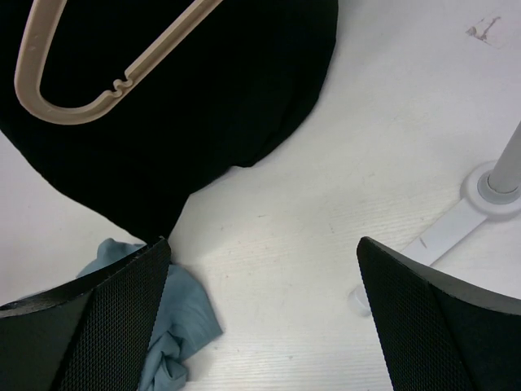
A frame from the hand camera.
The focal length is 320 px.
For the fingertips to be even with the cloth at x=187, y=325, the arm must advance 60 millimetres.
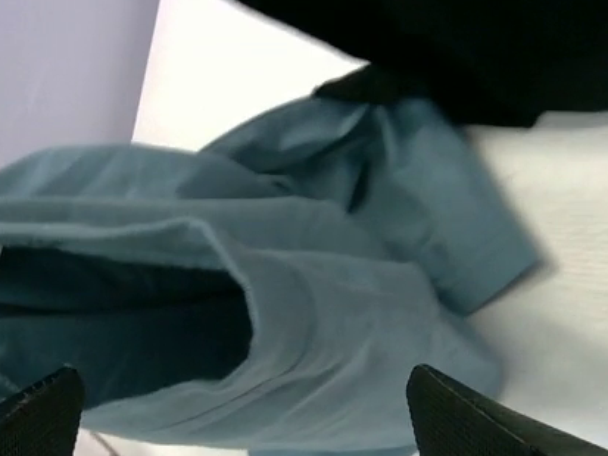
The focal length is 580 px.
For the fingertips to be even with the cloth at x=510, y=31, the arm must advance 163 millimetres.
